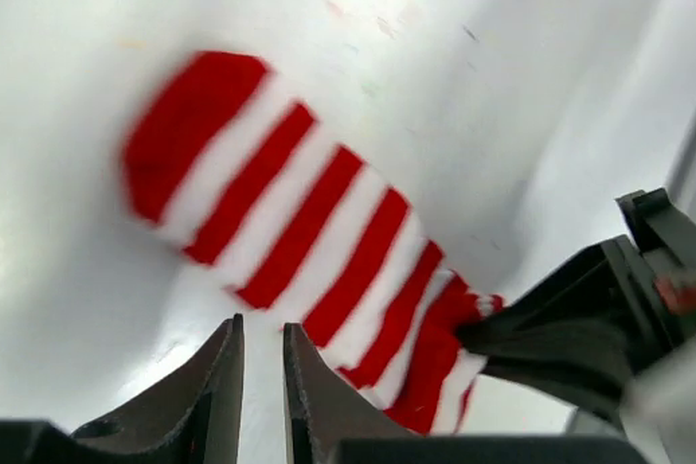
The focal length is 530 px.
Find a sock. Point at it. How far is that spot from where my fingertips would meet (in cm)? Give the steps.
Where the fingertips would meet: at (263, 332), depth ≈ 14.9 cm
Sock: at (239, 178), depth ≈ 21.8 cm
Forward = object depth - fingertip depth = 21.8 - 14.9 = 6.9 cm
Right of the fingertips ≈ -1.2 cm
Down from the fingertips ≈ -5.6 cm
Total distance = √(forward² + right² + down²) = √(6.9² + (-1.2)² + (-5.6)²) = 9.0 cm
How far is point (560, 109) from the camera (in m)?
0.296
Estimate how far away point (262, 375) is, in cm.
23.4
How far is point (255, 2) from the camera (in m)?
0.219
